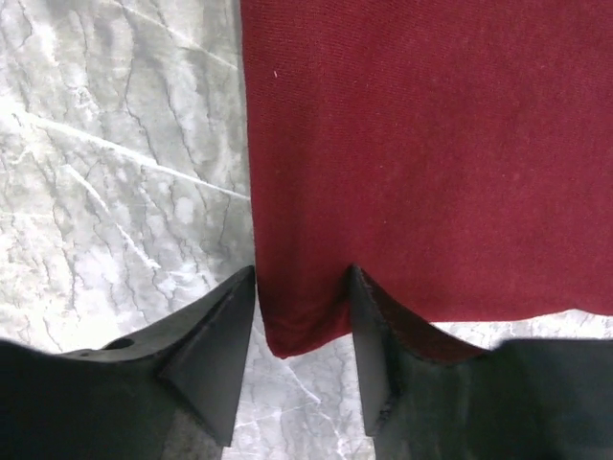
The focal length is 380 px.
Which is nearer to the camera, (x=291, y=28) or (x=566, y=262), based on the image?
(x=291, y=28)

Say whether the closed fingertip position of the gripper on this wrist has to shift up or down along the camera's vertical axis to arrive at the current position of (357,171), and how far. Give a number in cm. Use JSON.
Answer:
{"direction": "up", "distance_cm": 3.8}

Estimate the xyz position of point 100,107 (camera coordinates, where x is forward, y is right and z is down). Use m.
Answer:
(0.117, -0.067, -0.038)

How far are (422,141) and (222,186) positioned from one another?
72mm

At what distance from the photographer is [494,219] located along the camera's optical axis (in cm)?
14.7

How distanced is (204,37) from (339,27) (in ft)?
0.134

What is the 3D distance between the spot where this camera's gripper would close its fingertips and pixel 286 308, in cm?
1.4

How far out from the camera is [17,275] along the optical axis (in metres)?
0.136

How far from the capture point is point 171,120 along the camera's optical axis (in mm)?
122

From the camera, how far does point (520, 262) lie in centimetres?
15.6

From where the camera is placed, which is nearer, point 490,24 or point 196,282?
point 490,24

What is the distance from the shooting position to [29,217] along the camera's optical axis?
5.04 inches

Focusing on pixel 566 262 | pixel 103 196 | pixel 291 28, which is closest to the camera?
pixel 291 28

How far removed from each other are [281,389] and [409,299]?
77 mm

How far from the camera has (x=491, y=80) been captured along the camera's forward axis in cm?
12.3

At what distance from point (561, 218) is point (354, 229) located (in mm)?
86

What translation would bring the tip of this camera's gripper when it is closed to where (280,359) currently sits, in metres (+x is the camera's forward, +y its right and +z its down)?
(0.024, -0.010, 0.042)

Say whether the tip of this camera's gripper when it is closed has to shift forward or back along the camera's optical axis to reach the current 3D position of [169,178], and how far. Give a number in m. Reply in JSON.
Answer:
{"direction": "back", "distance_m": 0.020}

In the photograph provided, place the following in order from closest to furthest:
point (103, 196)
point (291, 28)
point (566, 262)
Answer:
point (291, 28)
point (103, 196)
point (566, 262)

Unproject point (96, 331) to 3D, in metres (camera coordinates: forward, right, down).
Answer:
(0.151, -0.088, 0.042)

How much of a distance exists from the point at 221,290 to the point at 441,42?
0.103m

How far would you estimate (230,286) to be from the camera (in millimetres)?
120

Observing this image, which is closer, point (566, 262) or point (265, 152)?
point (265, 152)

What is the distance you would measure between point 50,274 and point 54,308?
0.015m

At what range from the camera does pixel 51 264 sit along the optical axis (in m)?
0.136

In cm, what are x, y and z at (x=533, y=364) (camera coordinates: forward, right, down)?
(3.3, 1.9, 1.2)

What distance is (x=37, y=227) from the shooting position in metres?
0.130
